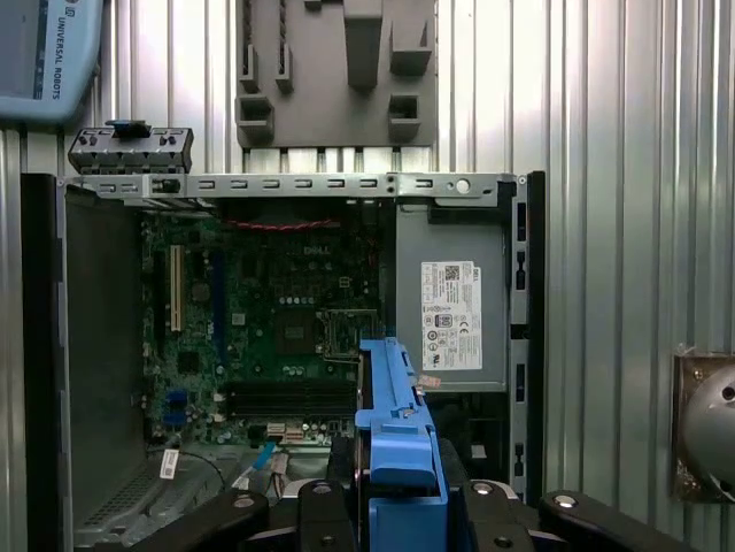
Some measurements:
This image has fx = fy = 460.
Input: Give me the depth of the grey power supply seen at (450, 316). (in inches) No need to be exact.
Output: 13
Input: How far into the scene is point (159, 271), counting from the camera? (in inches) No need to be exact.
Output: 18
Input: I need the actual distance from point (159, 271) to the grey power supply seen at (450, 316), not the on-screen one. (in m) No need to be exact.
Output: 0.31
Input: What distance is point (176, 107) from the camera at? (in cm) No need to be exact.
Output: 48
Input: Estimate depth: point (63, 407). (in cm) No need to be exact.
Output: 32
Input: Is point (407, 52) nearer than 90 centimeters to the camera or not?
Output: Yes.
